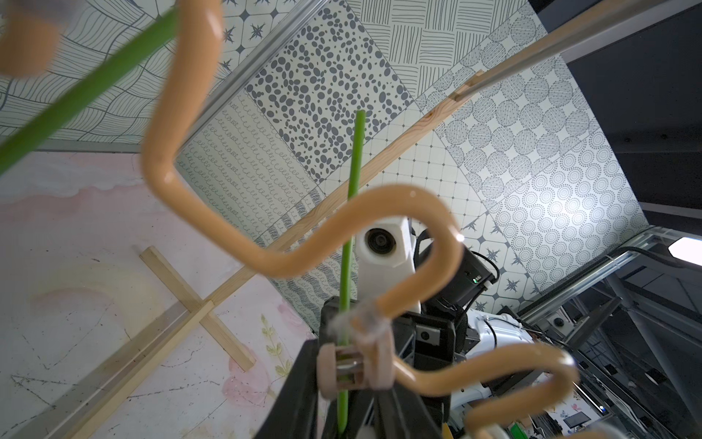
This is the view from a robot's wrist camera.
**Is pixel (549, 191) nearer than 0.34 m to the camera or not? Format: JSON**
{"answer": false}

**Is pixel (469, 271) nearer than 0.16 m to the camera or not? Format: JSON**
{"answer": false}

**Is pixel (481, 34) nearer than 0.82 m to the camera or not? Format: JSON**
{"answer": true}

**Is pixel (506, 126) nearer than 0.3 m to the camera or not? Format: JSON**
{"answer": false}

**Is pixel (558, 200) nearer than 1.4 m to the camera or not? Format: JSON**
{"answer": true}

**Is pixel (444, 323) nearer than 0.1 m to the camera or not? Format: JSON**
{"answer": false}

